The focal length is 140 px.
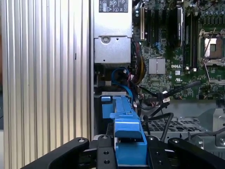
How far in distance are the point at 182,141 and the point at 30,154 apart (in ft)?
1.51

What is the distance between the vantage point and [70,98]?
1.354ft

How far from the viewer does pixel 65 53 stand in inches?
16.01

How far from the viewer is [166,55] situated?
0.38m

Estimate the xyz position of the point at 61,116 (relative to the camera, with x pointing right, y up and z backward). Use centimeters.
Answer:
(-15.4, -9.1, -41.4)

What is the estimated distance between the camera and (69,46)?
0.41m

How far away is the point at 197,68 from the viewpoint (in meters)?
0.36

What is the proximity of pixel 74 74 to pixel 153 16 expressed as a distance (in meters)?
0.27

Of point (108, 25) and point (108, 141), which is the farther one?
point (108, 25)

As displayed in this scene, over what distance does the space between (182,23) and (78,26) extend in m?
0.28

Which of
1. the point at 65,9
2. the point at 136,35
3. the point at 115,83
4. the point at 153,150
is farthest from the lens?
the point at 65,9

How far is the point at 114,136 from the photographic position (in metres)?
0.11

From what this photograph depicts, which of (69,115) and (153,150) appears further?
(69,115)

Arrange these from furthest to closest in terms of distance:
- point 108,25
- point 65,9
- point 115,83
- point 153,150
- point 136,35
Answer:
point 65,9 > point 136,35 > point 115,83 > point 108,25 > point 153,150

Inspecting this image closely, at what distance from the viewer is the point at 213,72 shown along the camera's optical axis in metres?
0.38

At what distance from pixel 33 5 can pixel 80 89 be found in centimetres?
28.1

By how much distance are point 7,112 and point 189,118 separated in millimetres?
540

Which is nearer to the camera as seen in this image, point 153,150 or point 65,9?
point 153,150

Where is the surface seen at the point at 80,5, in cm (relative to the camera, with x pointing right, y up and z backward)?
(-9.6, 23.4, -40.2)

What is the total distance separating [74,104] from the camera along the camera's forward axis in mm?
414

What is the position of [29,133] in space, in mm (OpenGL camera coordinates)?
(-255, -145, -418)

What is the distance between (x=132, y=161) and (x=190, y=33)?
378 mm

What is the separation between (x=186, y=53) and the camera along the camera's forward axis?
36.3 centimetres
